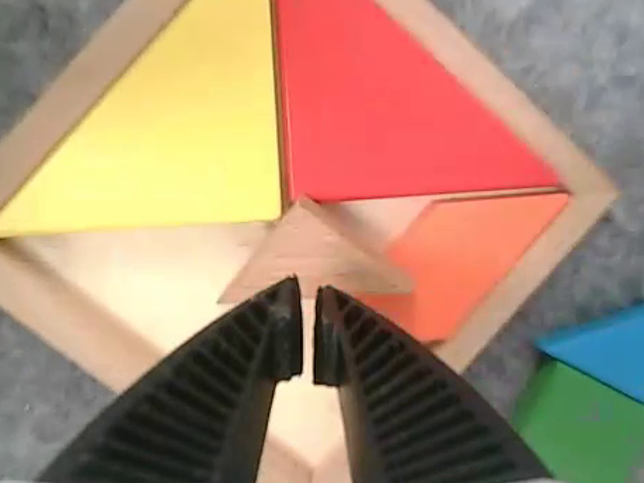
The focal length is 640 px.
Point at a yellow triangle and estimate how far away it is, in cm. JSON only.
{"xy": [177, 149], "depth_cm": 15.1}
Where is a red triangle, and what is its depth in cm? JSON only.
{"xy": [382, 122], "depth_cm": 15.4}
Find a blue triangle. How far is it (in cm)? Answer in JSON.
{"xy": [626, 350], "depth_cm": 17.2}
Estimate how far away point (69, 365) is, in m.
0.16
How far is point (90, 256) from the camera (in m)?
0.16
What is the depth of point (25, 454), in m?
0.17
